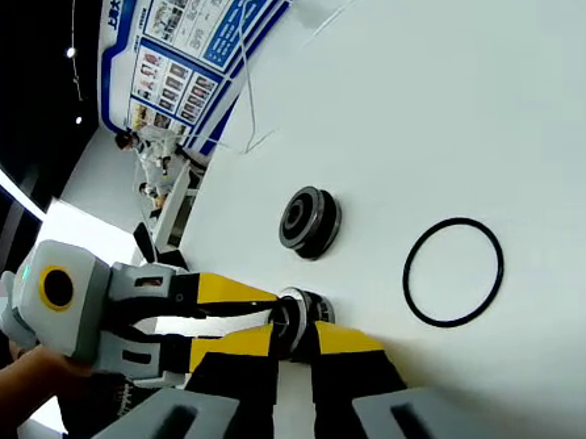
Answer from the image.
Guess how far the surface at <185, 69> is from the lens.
~2532mm
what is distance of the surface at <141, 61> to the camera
~2437mm
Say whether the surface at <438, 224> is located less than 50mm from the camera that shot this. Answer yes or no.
no
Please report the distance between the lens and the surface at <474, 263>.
~85mm
